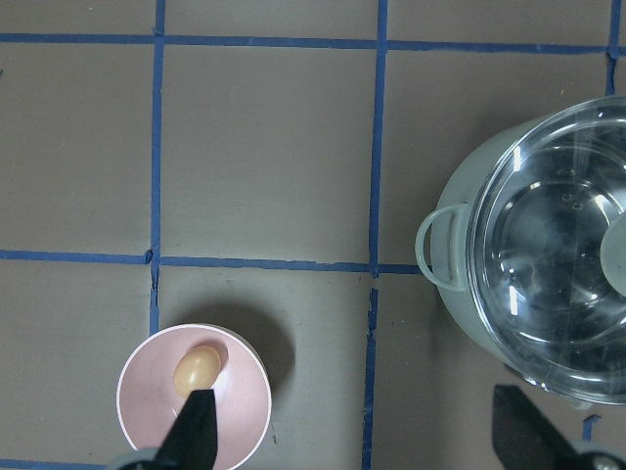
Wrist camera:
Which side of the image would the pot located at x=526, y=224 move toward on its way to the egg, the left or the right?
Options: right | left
left
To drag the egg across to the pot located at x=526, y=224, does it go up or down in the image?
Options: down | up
up
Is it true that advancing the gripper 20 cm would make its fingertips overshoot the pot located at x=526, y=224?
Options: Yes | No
No
